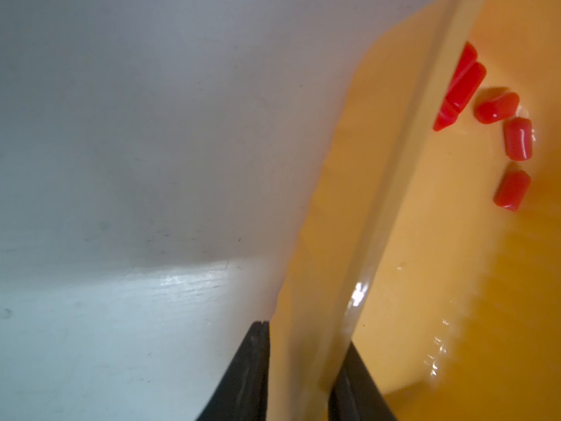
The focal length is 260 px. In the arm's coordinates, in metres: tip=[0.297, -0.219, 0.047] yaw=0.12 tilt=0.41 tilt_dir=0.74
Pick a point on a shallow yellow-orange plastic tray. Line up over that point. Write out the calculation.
Shallow yellow-orange plastic tray: pixel (504, 298)
Going straight down, the gripper lands at: (274, 278)
Gap right in the picture ≈ 0.143 m
Gap up in the picture ≈ -0.031 m
Picture right, in the arm's axes = (cos(yaw), sin(yaw)) = (cos(0.12), sin(0.12)) = (0.993, 0.120)
Picture up, in the arm's axes = (-sin(yaw), cos(yaw)) = (-0.120, 0.993)
Move = gap right * picture right + gap up * picture up = 0.143 * (0.993, 0.120) + (-0.031) * (-0.120, 0.993) = (0.146, -0.014) m
Goal = tip + move = (0.297, -0.219) + (0.146, -0.014) = (0.443, -0.233) m
Distance to move = sqrt(0.146^2 + (-0.014)^2) = 0.147 m
Lined up already (within 0.02 m)? 0.147 >= 0.02, so no
